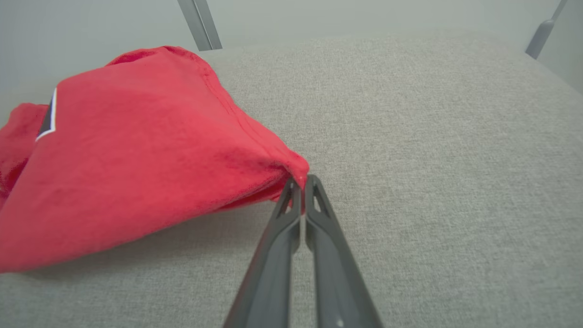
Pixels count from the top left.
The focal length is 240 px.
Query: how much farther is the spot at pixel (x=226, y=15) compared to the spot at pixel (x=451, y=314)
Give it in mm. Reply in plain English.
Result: My estimate is 507 millimeters.
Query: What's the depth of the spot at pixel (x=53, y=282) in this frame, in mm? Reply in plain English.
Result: Around 160 millimeters.
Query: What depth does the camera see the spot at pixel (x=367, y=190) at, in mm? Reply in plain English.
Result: Around 169 millimeters.
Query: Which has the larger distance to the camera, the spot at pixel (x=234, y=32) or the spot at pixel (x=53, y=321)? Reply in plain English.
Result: The spot at pixel (x=234, y=32) is deeper.
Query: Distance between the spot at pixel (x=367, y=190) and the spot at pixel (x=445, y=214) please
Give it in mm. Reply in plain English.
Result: approx 52 millimeters
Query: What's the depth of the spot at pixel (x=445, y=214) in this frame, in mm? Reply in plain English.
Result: Around 152 millimeters.
